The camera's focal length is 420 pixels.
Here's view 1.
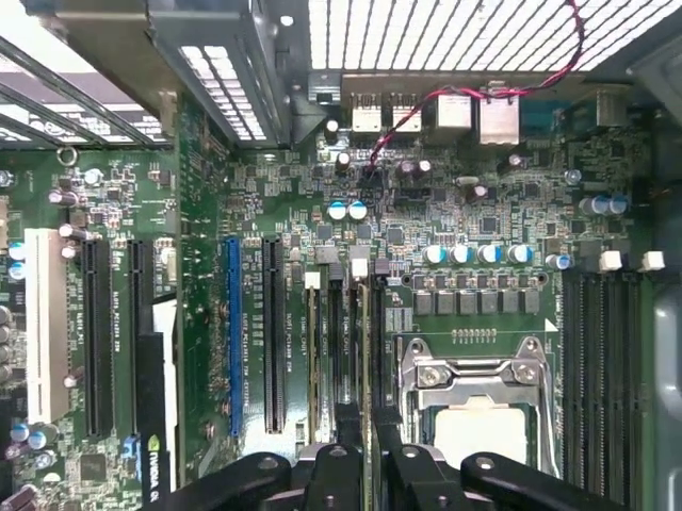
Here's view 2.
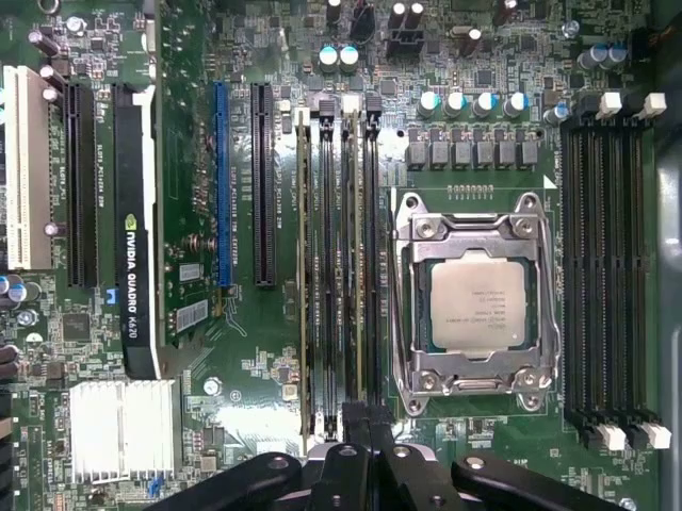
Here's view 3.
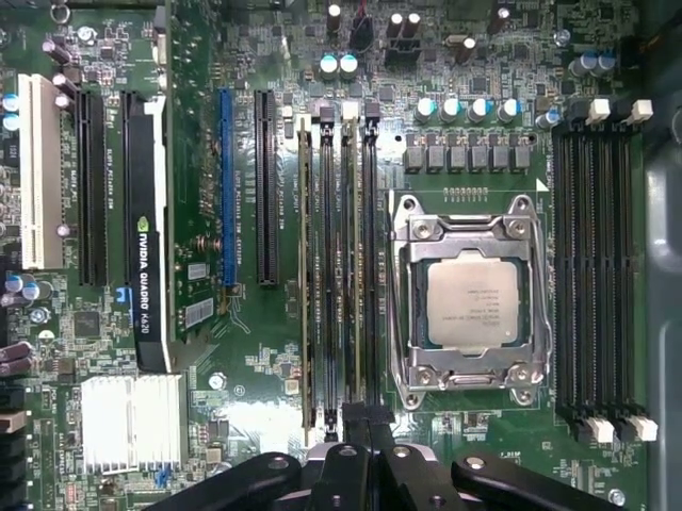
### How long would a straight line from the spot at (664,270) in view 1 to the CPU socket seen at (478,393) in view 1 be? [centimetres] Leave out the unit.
11

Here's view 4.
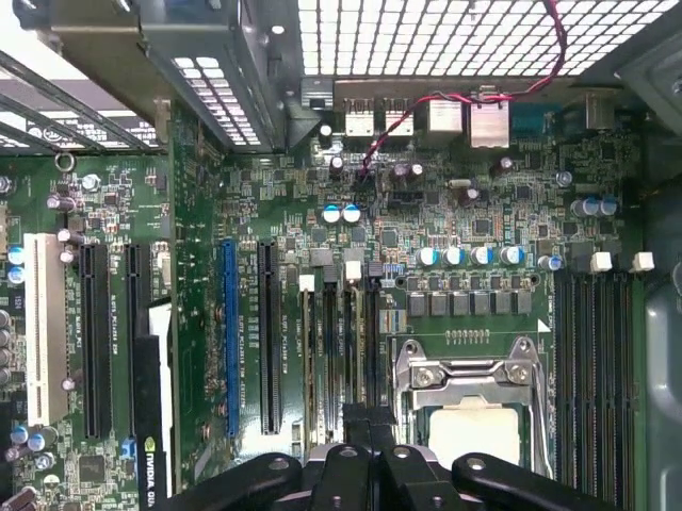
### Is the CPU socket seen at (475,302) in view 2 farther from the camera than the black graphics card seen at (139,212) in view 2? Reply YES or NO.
YES

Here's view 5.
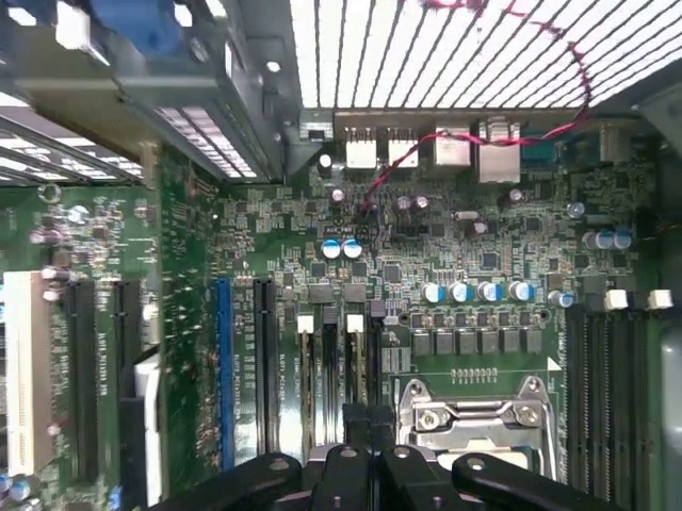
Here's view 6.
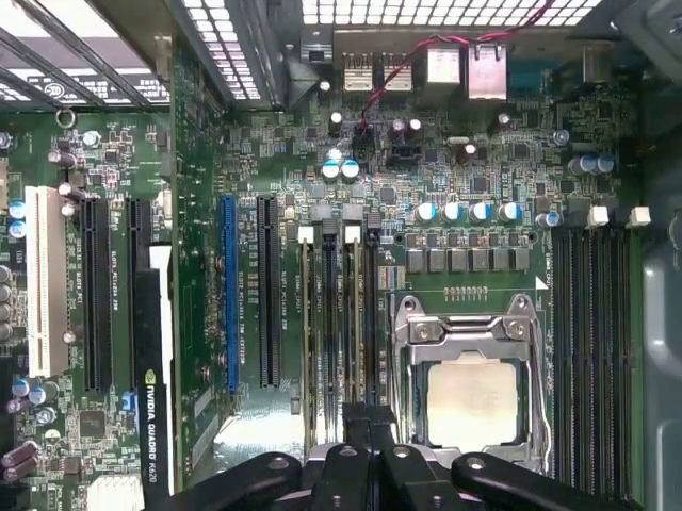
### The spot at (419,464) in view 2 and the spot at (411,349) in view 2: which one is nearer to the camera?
spot at (419,464) in view 2

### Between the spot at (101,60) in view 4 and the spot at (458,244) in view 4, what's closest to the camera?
spot at (101,60) in view 4

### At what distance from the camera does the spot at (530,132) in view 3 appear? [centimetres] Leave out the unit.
21

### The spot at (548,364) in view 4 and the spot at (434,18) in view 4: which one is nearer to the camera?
spot at (434,18) in view 4

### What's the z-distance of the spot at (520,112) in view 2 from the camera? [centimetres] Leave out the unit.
19

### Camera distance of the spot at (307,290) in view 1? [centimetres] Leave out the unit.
18

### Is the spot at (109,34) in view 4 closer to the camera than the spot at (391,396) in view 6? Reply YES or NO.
YES

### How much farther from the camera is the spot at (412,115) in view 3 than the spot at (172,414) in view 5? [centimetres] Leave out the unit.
8

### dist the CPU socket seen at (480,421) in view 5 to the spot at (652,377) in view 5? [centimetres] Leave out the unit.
9

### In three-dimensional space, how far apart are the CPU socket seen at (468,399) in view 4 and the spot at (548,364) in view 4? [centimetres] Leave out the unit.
5

